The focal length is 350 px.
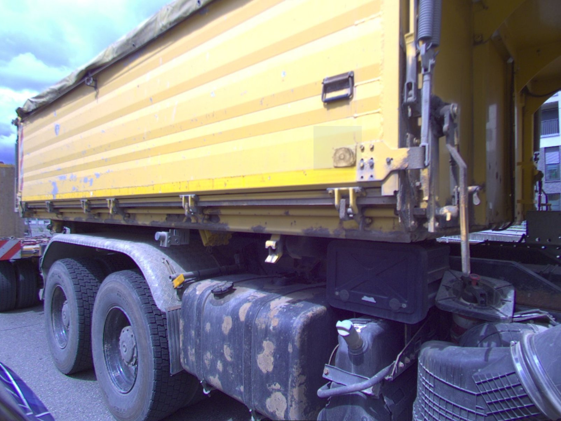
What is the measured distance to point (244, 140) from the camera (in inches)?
73.9

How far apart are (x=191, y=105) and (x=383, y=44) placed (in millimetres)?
877

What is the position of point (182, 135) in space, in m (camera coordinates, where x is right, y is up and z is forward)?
(-0.57, 0.42, 2.04)

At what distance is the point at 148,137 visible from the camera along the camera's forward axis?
178 cm

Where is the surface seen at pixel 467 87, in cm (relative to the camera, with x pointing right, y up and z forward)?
(66, 42, 121)

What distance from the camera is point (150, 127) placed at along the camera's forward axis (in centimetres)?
176

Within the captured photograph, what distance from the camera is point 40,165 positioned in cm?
357

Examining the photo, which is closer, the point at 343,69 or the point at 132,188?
the point at 343,69

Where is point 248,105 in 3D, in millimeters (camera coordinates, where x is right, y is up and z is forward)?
(-168, 537, 1833)

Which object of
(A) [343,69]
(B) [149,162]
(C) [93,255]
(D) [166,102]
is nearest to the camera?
(A) [343,69]

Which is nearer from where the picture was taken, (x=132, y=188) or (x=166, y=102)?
(x=166, y=102)

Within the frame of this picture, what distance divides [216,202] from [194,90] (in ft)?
1.58

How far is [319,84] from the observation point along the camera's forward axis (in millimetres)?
1297

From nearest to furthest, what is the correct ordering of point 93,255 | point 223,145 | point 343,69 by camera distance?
point 343,69 < point 223,145 < point 93,255

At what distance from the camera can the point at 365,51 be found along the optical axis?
3.73 feet

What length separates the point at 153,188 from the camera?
6.59 ft

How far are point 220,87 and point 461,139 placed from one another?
0.98 m

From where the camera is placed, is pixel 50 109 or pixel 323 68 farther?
pixel 50 109

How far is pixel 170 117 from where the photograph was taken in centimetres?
161

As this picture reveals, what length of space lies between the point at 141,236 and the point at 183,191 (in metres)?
1.02

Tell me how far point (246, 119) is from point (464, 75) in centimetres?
86

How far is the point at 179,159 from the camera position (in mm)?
2047

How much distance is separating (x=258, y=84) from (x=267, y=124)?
0.17 meters
